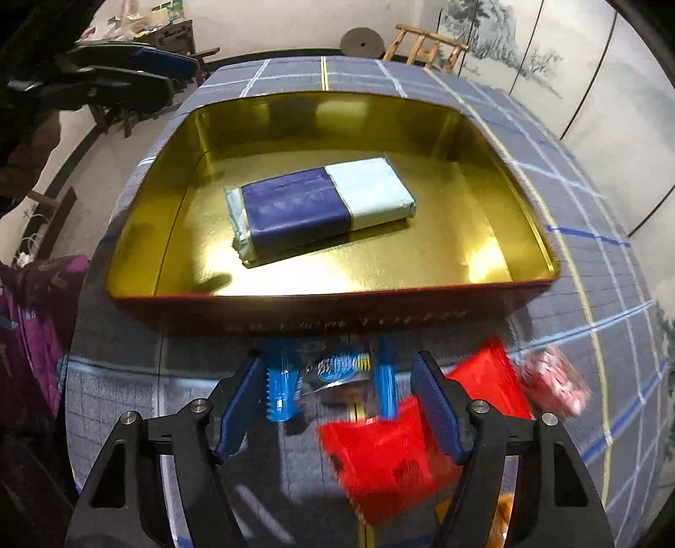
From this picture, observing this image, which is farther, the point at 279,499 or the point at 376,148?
the point at 376,148

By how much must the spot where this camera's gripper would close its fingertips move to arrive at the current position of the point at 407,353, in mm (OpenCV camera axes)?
(35, -1, 0)

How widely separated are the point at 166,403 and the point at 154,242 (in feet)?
0.33

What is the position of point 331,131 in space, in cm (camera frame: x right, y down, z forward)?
(-0.6, -13.9, 20.4)

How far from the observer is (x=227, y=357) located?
12.2 cm

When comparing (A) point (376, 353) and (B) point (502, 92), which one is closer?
(A) point (376, 353)

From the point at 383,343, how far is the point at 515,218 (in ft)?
0.38

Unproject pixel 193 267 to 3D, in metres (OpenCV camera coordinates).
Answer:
(-0.090, -0.011, 0.143)

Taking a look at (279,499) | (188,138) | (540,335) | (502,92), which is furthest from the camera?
(502,92)

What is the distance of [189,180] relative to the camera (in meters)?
0.18

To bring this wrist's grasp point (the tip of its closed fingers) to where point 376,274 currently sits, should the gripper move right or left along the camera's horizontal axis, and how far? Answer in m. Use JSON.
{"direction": "right", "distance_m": 0.021}

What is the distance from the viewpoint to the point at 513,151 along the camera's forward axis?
0.24m

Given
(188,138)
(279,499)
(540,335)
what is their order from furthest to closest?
(188,138) → (540,335) → (279,499)

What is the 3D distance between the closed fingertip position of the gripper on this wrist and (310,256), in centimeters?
6.1

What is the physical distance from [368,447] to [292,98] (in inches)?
9.51

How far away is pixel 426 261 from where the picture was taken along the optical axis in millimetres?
154

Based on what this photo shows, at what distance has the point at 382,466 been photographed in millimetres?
93

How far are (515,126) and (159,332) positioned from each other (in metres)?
0.52

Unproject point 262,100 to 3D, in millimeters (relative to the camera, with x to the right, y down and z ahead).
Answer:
(-63, -154, 168)

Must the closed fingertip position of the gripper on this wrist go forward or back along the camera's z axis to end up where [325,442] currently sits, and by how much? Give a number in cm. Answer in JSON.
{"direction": "back", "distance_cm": 2.8}

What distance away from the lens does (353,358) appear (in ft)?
0.37

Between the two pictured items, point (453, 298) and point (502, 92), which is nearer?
point (453, 298)

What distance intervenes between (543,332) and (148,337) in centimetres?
25.6

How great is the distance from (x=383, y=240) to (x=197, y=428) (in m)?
0.14

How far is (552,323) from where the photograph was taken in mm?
142

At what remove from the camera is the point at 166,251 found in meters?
0.15

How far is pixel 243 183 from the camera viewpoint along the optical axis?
0.18m
